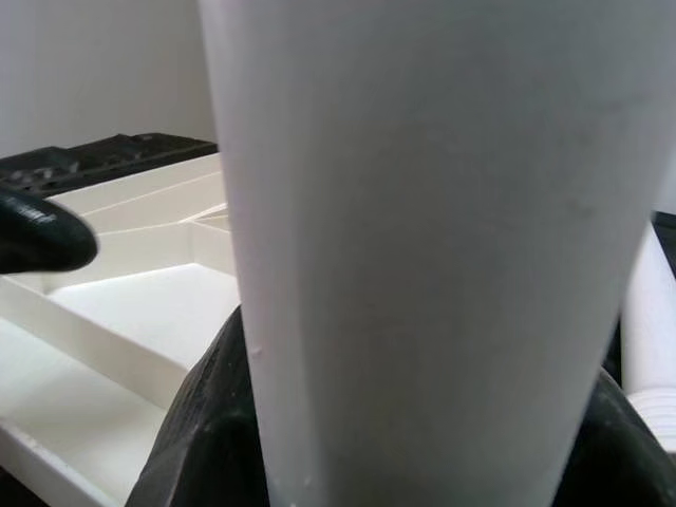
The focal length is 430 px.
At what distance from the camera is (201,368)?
2.60 inches

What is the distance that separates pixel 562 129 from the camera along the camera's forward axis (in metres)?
0.04

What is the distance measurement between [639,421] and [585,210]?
35mm

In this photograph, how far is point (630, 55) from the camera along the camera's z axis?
42mm

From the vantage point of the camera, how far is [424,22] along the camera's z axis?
40mm

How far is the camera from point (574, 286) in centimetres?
5.5

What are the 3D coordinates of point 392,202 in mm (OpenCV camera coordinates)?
(6, -5, 46)

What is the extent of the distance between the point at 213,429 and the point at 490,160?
0.05 m

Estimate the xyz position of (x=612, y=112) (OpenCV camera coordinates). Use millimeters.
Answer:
(28, -14, 44)

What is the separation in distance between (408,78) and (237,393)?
47 millimetres

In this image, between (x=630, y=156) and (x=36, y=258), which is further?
(x=36, y=258)

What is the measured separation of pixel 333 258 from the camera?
0.162 ft

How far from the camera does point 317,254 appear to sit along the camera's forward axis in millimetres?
50

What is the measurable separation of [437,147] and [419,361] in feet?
0.09

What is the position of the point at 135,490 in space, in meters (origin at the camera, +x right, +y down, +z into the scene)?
(-0.026, 0.031, 0.054)

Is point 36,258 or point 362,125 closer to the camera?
point 362,125

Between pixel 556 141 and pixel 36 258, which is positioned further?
pixel 36 258

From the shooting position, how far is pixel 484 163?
0.04 m

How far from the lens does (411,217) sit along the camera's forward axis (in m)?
0.05

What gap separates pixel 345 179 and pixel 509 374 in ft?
0.11
